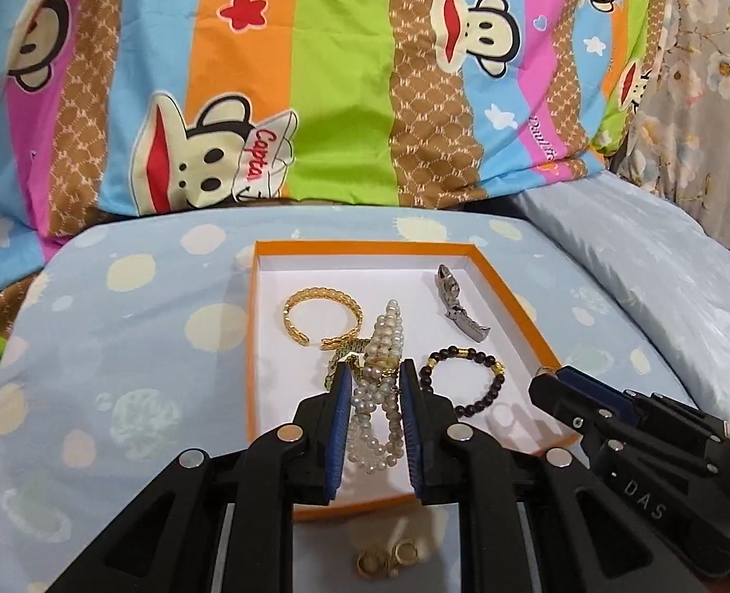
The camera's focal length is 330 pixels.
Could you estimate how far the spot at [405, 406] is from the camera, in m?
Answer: 0.10
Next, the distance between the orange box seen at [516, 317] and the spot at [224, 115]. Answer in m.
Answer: 0.38
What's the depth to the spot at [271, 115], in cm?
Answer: 35
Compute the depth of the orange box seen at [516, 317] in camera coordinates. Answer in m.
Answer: 0.25
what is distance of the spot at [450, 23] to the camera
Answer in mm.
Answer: 389
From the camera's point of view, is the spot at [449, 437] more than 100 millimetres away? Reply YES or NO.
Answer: NO
